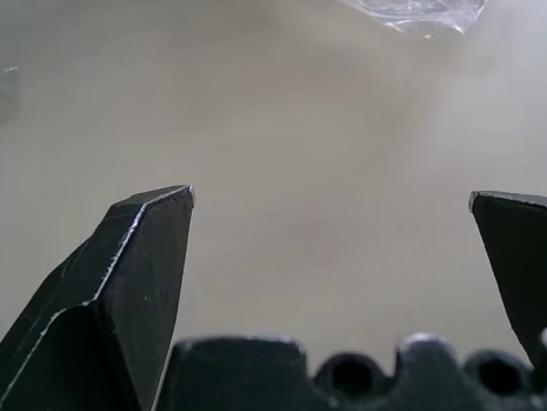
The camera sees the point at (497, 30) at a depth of 235 mm.
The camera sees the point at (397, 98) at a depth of 215 mm.
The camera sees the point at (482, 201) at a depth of 94 mm.
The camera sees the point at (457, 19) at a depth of 241 mm.
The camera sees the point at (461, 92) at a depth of 214 mm.
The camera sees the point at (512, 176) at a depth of 180 mm.
